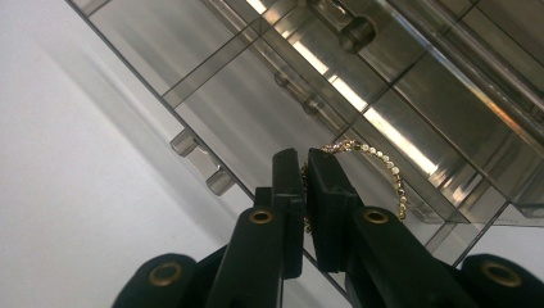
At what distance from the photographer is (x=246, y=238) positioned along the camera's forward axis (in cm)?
6.3

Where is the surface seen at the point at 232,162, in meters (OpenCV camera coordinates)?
(-0.024, 0.005, 0.176)

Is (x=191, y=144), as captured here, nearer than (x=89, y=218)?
Yes

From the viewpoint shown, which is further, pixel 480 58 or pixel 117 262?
pixel 117 262

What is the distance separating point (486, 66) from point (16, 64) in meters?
0.245

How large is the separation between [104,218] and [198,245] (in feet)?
0.186

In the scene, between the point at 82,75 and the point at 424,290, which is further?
the point at 82,75

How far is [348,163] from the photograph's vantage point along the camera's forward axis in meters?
0.183

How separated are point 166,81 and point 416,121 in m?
0.149

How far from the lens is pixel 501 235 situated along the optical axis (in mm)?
188

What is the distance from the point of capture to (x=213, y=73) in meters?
0.186

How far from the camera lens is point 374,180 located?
0.600ft

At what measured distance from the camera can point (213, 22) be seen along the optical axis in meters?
0.193

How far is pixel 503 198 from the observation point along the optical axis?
11.8cm

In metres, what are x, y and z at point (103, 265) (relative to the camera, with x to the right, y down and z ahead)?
(-0.095, 0.063, 0.157)

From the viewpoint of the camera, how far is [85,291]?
0.154 m

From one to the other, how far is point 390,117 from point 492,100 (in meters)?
0.047

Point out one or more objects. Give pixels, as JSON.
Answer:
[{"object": "thin gold beaded chain bracelet", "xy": [384, 158]}]
